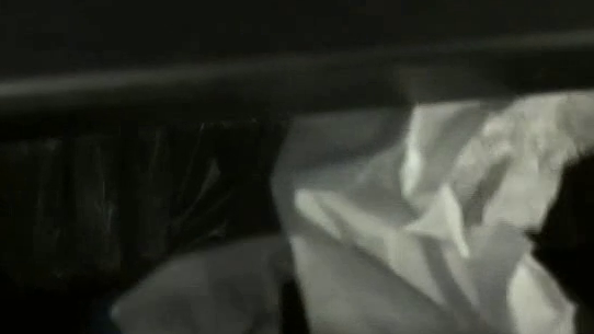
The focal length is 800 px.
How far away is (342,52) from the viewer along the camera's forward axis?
0.09 m

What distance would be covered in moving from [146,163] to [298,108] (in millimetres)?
366

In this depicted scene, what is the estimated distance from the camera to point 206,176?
1.479 feet

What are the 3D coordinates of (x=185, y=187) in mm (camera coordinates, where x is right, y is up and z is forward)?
(-62, -12, 449)

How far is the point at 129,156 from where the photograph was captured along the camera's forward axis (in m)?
0.45

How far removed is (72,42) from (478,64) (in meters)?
0.04

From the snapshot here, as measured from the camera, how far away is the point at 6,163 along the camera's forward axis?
406mm

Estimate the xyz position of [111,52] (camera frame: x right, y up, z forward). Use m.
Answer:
(-0.019, 0.012, 0.082)

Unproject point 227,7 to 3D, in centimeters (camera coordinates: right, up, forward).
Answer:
(-0.7, 1.6, 8.4)

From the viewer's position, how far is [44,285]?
431 millimetres

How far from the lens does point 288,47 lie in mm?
84

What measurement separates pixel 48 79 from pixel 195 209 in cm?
37.0

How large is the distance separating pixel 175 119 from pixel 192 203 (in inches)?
14.25

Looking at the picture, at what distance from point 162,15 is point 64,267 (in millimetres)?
376

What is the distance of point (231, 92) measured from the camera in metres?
0.09

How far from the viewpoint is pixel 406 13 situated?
0.09m

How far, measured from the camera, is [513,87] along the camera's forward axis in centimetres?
9.4
